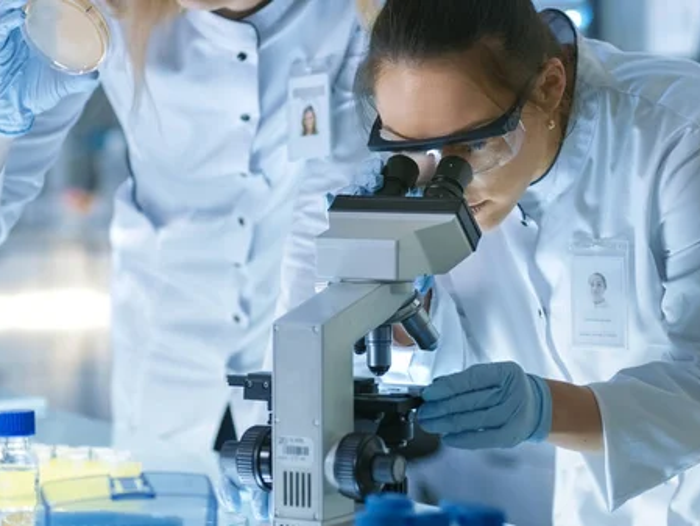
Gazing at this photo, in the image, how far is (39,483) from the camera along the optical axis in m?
1.84

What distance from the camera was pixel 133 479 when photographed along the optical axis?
176 centimetres

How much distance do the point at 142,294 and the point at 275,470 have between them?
155 centimetres

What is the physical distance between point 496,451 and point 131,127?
98cm

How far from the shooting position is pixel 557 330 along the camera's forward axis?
6.48ft

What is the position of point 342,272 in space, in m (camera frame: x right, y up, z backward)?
(-0.01, -0.01, -1.40)

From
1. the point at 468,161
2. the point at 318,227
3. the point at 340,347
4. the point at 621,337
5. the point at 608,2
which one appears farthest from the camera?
the point at 608,2

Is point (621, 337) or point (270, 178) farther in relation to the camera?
point (270, 178)

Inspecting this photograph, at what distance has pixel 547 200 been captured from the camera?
6.35 feet

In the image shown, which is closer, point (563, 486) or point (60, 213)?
point (563, 486)

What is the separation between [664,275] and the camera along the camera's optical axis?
1795mm

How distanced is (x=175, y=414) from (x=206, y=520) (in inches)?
47.4

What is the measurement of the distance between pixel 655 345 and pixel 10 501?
0.93m

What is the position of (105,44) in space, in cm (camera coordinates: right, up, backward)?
(-38, 34, -203)

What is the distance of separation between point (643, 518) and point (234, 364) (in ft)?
3.49

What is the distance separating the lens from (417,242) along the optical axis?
1.38 m

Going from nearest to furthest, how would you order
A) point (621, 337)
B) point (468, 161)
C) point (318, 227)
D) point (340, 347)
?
1. point (340, 347)
2. point (468, 161)
3. point (621, 337)
4. point (318, 227)

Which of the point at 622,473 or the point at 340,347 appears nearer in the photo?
the point at 340,347

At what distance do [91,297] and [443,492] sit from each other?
18.3ft

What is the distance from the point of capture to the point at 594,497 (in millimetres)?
2027

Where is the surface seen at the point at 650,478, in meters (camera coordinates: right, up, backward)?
(0.39, -0.28, -1.67)

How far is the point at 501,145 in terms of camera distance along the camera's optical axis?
1658 mm

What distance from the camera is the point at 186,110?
2.56 meters
